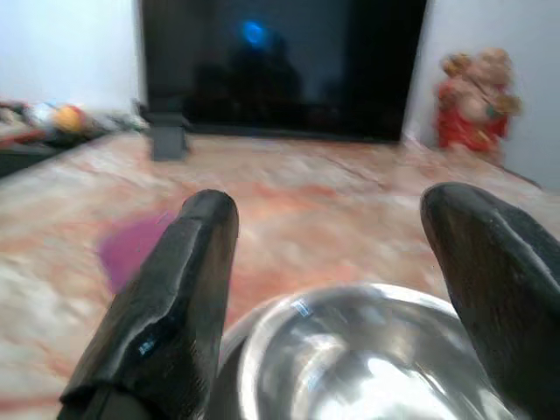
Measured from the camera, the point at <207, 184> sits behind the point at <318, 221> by ten centimetres.
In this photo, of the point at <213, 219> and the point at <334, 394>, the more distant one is the point at <334, 394>.
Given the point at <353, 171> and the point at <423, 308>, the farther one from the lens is the point at <353, 171>.
